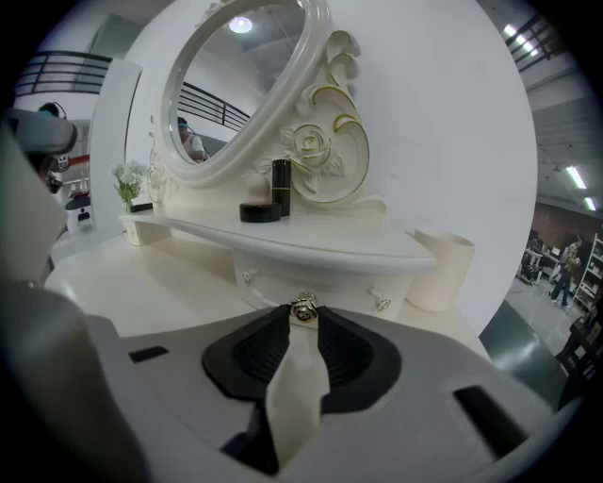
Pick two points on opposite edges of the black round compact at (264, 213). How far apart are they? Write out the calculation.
Real size ≈ 4.8 cm
Edges: (239, 213), (281, 213)
Size in pixels = 281 - 239 = 42 px
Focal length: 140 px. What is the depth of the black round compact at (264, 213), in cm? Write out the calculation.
Distance from the camera = focal length * real size / size in pixels = 140 * 4.8 / 42 = 16.0 cm
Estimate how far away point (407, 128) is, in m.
0.148
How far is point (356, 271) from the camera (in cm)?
8.6
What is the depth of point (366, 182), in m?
0.178
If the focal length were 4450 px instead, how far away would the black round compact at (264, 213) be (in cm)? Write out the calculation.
Distance from the camera = focal length * real size / size in pixels = 4450 * 4.8 / 42 = 508.6 cm
